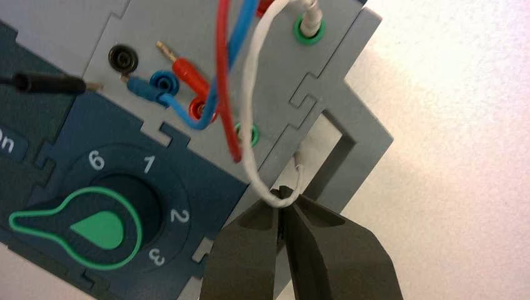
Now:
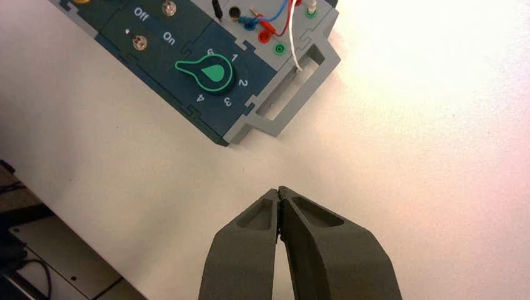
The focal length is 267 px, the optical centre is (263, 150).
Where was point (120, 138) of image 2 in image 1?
hidden
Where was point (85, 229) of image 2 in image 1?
out of view
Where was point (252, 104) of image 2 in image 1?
[209, 258]
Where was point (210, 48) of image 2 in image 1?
[92, 151]
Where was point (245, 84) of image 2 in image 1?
[184, 218]
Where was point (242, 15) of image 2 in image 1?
[142, 65]
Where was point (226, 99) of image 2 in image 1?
[153, 253]
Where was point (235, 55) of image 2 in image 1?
[149, 158]
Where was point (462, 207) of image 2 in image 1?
out of view
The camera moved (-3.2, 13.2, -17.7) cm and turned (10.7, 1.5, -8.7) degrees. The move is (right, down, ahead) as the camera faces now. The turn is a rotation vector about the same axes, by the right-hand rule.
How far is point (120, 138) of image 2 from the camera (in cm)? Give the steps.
Match in image 1: hidden, so can't triangulate
Estimated depth ≈ 40.7 cm
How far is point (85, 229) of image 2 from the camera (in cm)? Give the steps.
Match in image 1: out of view, so can't triangulate
Estimated depth ≈ 40.8 cm
